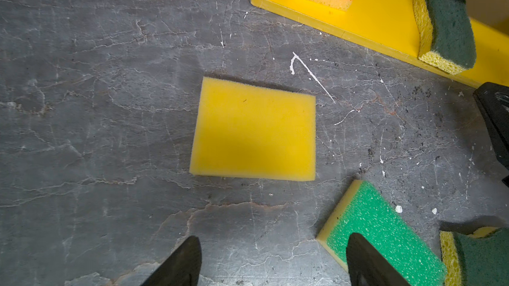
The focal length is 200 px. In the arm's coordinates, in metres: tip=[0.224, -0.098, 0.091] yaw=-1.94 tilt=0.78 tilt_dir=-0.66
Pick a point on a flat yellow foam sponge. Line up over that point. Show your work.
Flat yellow foam sponge: pixel (252, 129)
Going straight down, the gripper lands at: (246, 226)
Offset right in the picture ≈ -0.003 m
Offset up in the picture ≈ 0.072 m
Picture right, in the arm's axes = (cos(yaw), sin(yaw)) = (cos(-1.94), sin(-1.94)) = (-0.361, -0.933)
Picture up, in the arm's axes = (-sin(yaw), cos(yaw)) = (0.933, -0.361)
Move = offset right * picture right + offset up * picture up = -0.003 * (-0.361, -0.933) + 0.072 * (0.933, -0.361) = (0.068, -0.023) m
Target = tip + move = (0.224, -0.098) + (0.068, -0.023) = (0.292, -0.121) m
Distance to move = sqrt(0.068^2 + (-0.023)^2) = 0.072 m
Lined up already (within 0.02 m)? 0.072 >= 0.02, so no
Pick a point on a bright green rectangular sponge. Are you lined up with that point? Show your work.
Bright green rectangular sponge: pixel (383, 231)
Going straight down, the gripper lands at: (246, 226)
Offset right in the picture ≈ 0.122 m
Offset up in the picture ≈ -0.006 m
Picture right, in the arm's axes = (cos(yaw), sin(yaw)) = (cos(-1.94), sin(-1.94)) = (-0.361, -0.933)
Picture up, in the arm's axes = (-sin(yaw), cos(yaw)) = (0.933, -0.361)
Move = offset right * picture right + offset up * picture up = 0.122 * (-0.361, -0.933) + (-0.006) * (0.933, -0.361) = (-0.050, -0.112) m
Target = tip + move = (0.224, -0.098) + (-0.050, -0.112) = (0.174, -0.210) m
Distance to move = sqrt((-0.050)^2 + (-0.112)^2) = 0.123 m
Lined up (within 0.02 m)? 0.123 >= 0.02, so no
